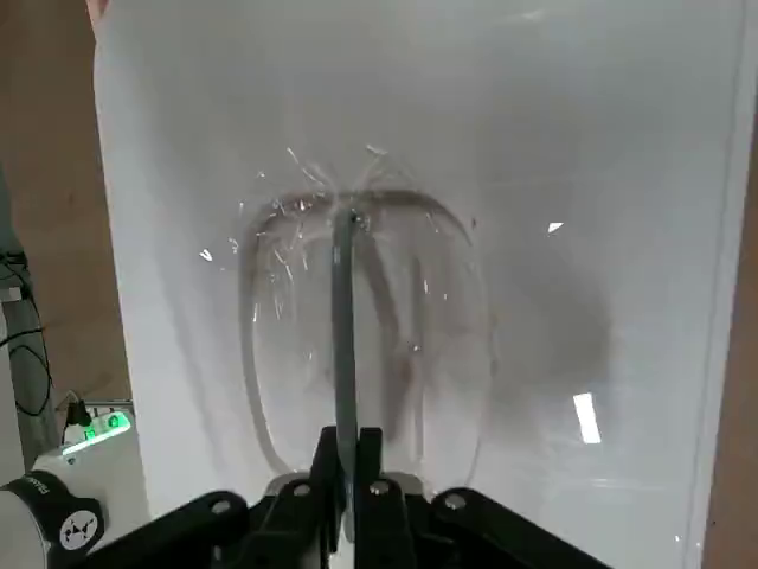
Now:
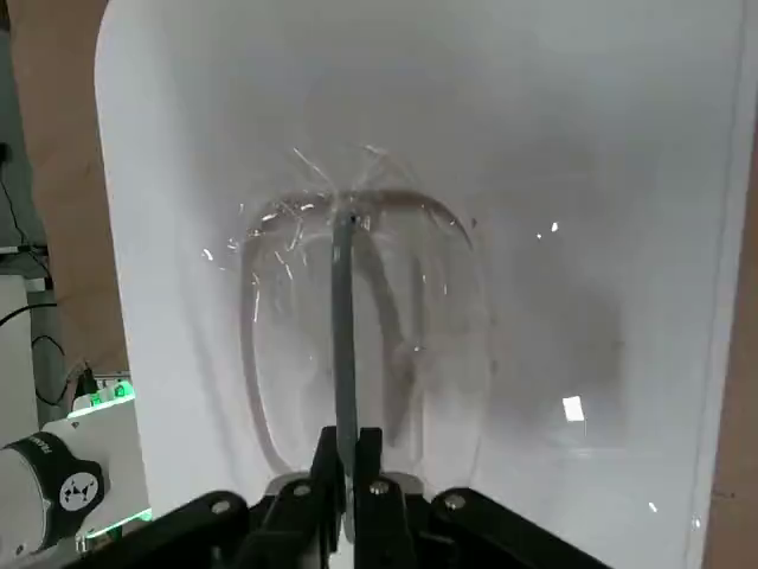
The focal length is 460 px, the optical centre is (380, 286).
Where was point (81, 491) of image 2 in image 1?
[81, 529]
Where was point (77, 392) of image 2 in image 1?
[68, 421]
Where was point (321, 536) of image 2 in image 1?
on the gripper
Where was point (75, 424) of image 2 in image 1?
[71, 461]
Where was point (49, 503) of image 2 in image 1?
[49, 545]
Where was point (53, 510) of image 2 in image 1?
[54, 551]
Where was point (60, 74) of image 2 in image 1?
[38, 101]
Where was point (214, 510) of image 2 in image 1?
on the gripper
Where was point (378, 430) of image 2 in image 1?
on the gripper
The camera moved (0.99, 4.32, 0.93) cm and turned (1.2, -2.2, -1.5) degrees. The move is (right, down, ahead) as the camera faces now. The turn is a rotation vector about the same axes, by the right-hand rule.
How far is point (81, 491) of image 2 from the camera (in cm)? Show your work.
Match in image 1: (81, 529)
Lens distortion: small
Without the rotation = (81, 529) rotated by (-1.2, 2.2, 1.5) degrees = (96, 528)
Parallax in y = 528 - 491 = 37 px
Pixels from centre = 528 - 286 = 242 px
Depth = (focal length * move down - pixels from centre * move ahead) / parallax = (460 * 4.32 - 242 * 0.93) / 37 = (1987.2 - 225.06) / 37 = 1762.14 / 37 = 47.6 cm
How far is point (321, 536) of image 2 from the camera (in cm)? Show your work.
Match in image 1: it moves with the camera, so can't triangulate
Depth: about 10.6 cm
